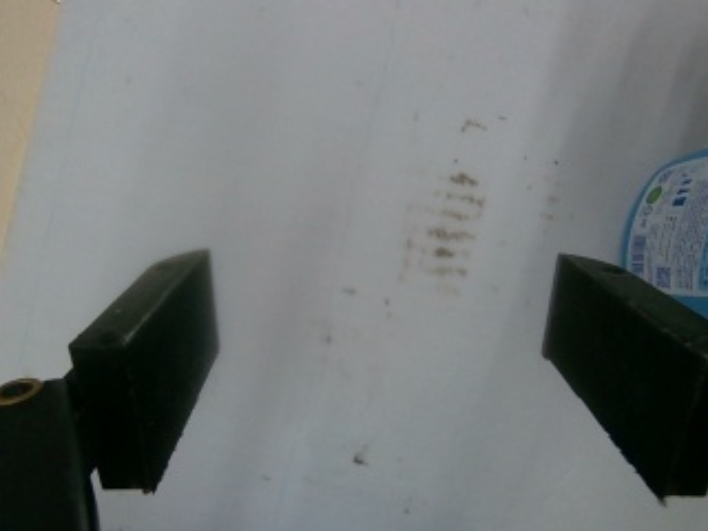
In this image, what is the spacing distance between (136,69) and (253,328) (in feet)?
0.571

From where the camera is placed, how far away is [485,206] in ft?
0.952

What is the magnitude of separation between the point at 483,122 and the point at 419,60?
53mm

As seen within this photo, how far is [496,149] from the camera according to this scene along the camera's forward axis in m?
0.290

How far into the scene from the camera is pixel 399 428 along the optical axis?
0.291m

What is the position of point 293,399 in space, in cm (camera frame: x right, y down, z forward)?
(-3.7, 8.1, 29.1)

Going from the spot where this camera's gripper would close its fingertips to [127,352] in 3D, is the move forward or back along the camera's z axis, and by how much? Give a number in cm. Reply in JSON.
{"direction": "back", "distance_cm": 4.6}

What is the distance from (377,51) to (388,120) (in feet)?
0.137

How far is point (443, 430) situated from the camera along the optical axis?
0.957 ft

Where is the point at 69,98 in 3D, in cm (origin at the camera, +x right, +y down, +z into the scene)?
(-17.6, -10.3, 28.8)

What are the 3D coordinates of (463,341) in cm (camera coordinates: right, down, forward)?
(6.5, 4.6, 29.1)

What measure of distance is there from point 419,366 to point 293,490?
108 millimetres

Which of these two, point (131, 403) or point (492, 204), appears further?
point (492, 204)

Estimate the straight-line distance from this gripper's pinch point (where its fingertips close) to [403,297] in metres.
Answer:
0.179

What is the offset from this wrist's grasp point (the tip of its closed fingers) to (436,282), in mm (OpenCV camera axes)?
(44, 2, 177)

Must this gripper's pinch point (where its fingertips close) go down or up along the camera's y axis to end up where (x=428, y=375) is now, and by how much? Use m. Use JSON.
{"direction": "down", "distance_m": 0.058}

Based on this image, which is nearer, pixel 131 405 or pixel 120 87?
pixel 131 405

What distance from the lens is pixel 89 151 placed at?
0.288 metres

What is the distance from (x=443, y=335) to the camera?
0.955 feet

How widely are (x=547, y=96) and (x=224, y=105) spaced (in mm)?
194

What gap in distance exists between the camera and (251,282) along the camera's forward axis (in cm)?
29.0

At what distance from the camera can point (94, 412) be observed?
0.227ft

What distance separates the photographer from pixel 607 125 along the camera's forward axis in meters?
0.290

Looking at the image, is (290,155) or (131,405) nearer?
(131,405)

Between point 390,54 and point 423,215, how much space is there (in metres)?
0.099
